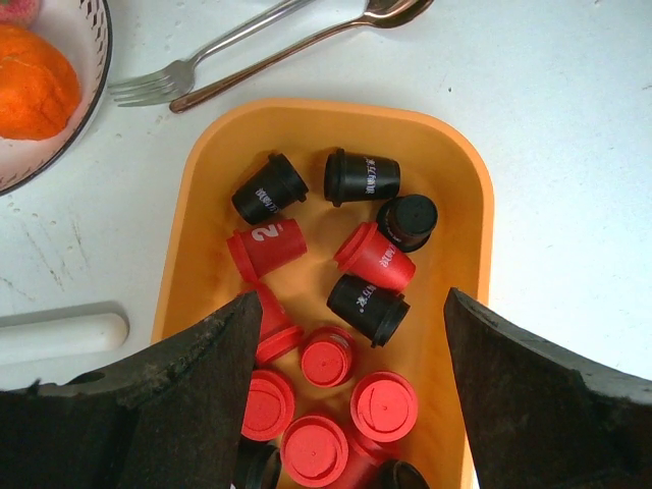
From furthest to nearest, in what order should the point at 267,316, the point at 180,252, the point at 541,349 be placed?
the point at 267,316, the point at 180,252, the point at 541,349

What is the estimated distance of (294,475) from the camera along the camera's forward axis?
8.15 inches

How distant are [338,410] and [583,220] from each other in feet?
0.666

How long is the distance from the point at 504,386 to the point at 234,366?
7.3 centimetres

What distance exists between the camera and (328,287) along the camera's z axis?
260mm

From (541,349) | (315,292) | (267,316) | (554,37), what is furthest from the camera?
(554,37)

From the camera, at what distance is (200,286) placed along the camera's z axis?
235 millimetres

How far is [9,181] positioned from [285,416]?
231 millimetres

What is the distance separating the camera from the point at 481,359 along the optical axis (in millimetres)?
107

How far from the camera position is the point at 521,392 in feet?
0.281

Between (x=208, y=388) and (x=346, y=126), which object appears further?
(x=346, y=126)

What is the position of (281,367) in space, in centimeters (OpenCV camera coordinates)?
(-2.9, 7.8, 25.5)

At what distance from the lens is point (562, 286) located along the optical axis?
0.847 ft

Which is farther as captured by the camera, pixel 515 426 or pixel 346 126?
pixel 346 126

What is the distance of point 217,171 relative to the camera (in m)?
0.235

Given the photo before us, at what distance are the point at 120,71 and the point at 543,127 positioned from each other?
305 millimetres

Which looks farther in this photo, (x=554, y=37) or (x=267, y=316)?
(x=554, y=37)

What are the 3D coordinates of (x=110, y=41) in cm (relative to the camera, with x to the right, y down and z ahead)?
(-13.9, -13.2, 25.4)

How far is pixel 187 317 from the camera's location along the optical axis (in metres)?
0.224

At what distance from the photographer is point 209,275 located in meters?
0.246

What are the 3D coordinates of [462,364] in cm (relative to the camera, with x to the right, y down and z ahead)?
(4.1, 3.6, 12.1)

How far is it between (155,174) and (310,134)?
0.119 m
